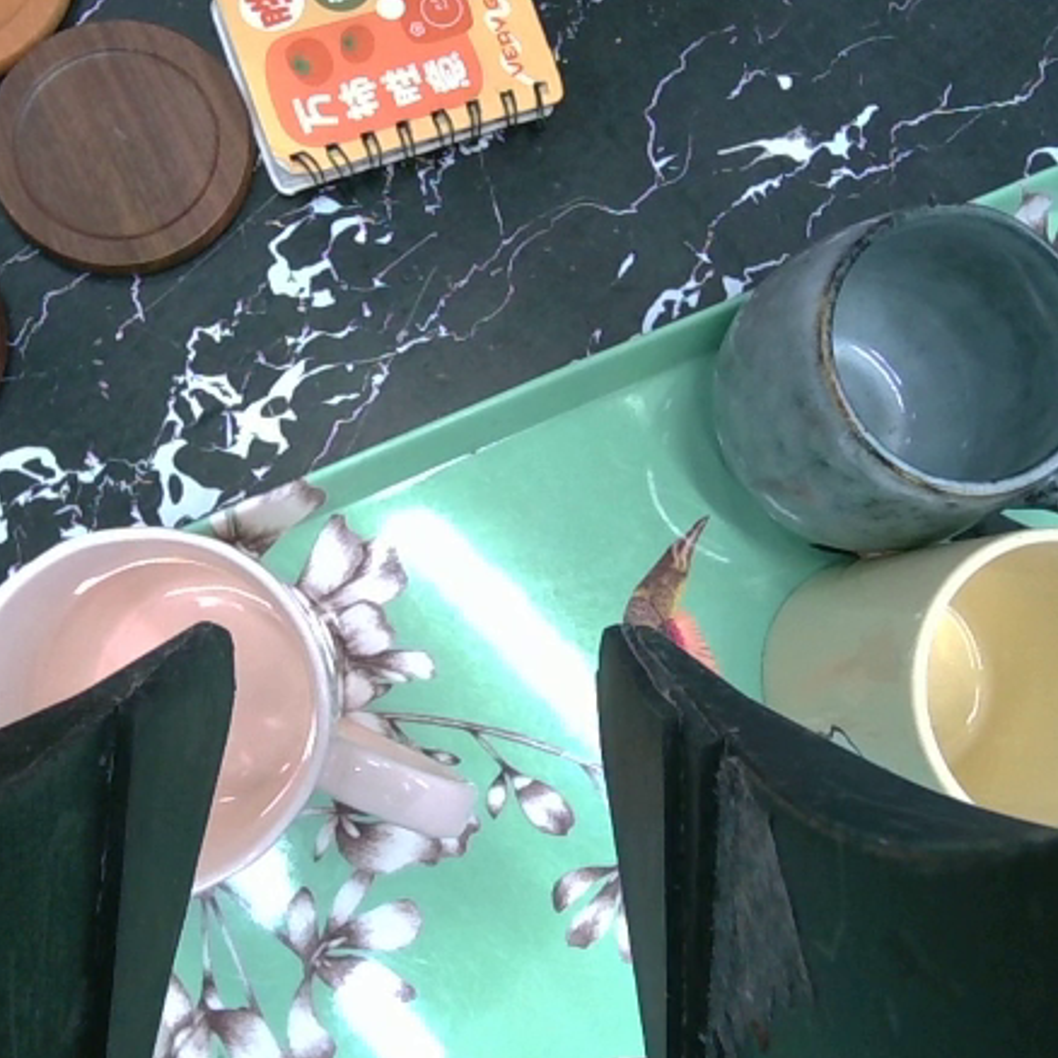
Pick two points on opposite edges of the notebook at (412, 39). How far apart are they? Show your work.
Actual span ≈ 10.7 cm
Edge pixels: (240, 91), (532, 3)
Span in pixels = √((532 - 240)² + (91 - 3)²) = 305 px
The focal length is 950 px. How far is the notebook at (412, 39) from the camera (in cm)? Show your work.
Depth = focal length · actual span / span in pixels = 950 · 10.7 / 305 = 33.3 cm
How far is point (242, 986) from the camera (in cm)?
29.9
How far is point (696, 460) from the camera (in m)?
0.328
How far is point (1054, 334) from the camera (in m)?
0.262
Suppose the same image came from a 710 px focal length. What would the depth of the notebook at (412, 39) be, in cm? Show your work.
Depth = focal length · actual span / span in pixels = 710 · 10.7 / 305 = 24.9 cm
